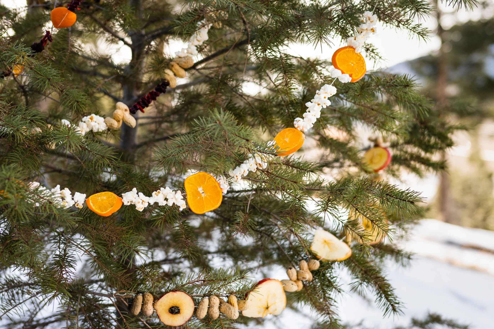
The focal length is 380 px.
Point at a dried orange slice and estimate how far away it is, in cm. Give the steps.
Location: (202, 192)
Edge pixels: (194, 173), (210, 210)
Apparent size = √((210 − 194)² + (210 − 173)²) = 40 px
True size ≈ 6.6 cm
Distance from the camera = focal length × true size ÷ apparent size = 380 × 6.6 ÷ 40 = 62.7 cm
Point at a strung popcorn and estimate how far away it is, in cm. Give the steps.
Location: (154, 198)
Edge pixels: (122, 198), (183, 198)
Apparent size = 183 − 122 = 61 px
True size ≈ 10.3 cm
Distance from the camera = focal length × true size ÷ apparent size = 380 × 10.3 ÷ 61 = 64.2 cm
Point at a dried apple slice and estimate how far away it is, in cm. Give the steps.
Location: (266, 299)
Edge pixels: (243, 315), (282, 285)
Apparent size = √((282 − 243)² + (315 − 285)²) = 49 px
True size ≈ 8.9 cm
Distance from the camera = focal length × true size ÷ apparent size = 380 × 8.9 ÷ 49 = 69.0 cm
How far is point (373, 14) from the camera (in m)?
0.676
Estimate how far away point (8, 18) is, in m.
0.845
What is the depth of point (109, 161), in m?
0.655
